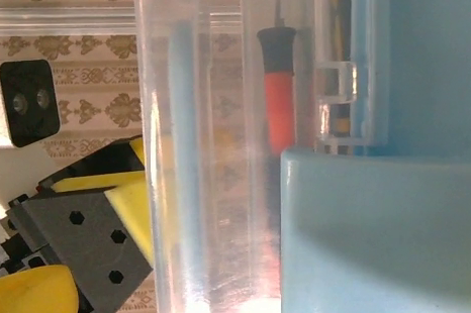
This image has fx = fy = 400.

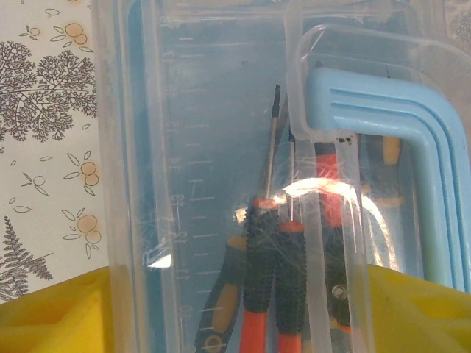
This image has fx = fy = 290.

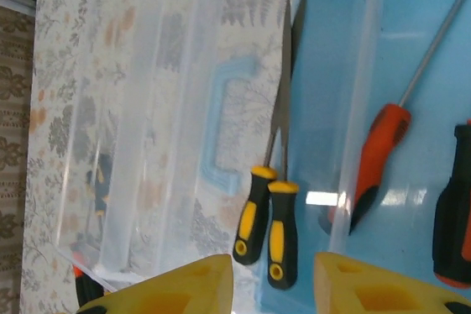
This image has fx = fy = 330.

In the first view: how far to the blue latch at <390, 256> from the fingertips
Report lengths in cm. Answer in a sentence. The blue latch at <390, 256> is located 2.8 cm from the end effector's fingertips.
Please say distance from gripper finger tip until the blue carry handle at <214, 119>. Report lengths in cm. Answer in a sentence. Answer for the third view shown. Measured at the fingertips, my distance to the blue carry handle at <214, 119> is 26.0 cm.
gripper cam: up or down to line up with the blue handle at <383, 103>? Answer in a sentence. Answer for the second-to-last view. Judging by the wrist camera, the tool tip reaches alignment with the blue handle at <383, 103> by moving up.
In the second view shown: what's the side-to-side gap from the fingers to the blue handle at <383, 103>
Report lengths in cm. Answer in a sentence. Measured sideways from the fingers, the position of the blue handle at <383, 103> is 4.8 cm right.
